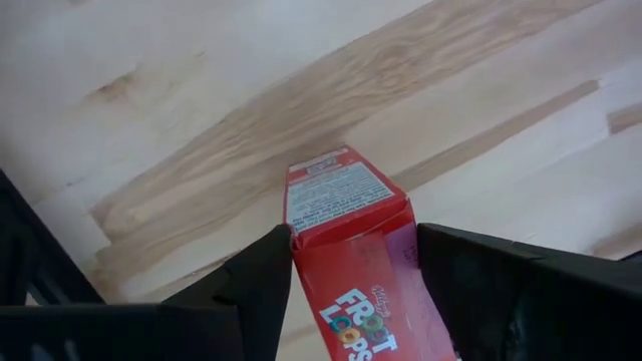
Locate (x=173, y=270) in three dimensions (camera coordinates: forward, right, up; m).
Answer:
(0.233, -0.109, -0.062)

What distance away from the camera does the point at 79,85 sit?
0.620 feet

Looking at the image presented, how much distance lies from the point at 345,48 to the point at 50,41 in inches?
6.60

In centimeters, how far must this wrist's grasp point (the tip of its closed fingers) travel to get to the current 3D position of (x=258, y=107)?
12.7

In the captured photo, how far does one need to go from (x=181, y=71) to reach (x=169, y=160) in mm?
56

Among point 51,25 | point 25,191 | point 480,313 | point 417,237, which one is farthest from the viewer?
point 25,191

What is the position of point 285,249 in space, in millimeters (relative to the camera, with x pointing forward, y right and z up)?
(93, -11, -19)

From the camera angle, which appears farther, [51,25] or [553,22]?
[553,22]

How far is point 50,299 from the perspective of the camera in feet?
0.69

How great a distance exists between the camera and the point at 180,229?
0.734ft

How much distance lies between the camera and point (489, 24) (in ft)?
0.66

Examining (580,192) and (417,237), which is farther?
(580,192)

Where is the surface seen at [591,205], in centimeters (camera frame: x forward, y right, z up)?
(25.4, 21.1, -1.6)

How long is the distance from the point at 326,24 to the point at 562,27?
0.503 feet

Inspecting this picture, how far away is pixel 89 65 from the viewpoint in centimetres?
18.6

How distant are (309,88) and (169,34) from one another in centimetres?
8.6

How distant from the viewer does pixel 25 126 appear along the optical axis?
193 mm

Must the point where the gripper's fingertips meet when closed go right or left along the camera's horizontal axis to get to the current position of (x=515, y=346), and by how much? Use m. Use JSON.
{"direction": "right", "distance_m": 0.026}

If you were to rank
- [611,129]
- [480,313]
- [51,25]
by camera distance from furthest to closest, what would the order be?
[611,129]
[51,25]
[480,313]

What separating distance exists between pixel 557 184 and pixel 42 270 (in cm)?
36.5

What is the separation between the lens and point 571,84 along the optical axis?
0.22m

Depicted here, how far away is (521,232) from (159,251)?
10.72 inches

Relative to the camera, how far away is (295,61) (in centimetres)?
19.8

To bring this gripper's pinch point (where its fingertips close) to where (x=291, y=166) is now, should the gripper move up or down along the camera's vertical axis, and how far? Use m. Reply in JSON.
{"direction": "up", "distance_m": 0.030}

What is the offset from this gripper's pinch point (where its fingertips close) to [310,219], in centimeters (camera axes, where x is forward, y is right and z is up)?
(0.1, -1.5, 0.7)

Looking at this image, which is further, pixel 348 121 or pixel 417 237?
pixel 348 121

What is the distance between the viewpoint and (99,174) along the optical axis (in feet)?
0.68
